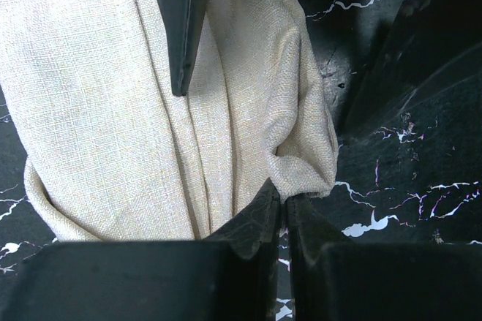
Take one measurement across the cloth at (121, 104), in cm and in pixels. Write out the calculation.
Real size: about 14.9 cm
Endpoints: (8, 105), (324, 103)
Size in the image = sqrt((324 - 8)^2 + (105 - 103)^2) = 316 px
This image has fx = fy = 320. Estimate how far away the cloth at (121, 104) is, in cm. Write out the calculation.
Depth = focal length * real size / size in the image = 320 * 14.9 / 316 = 15.1 cm
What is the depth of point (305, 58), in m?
0.149
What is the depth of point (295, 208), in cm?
10.5
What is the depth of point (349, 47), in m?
0.177
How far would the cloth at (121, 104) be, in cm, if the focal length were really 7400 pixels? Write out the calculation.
Depth = focal length * real size / size in the image = 7400 * 14.9 / 316 = 348.9 cm
